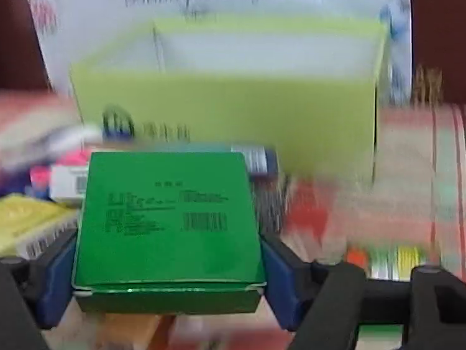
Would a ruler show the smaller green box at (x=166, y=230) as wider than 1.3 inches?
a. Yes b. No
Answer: a. Yes
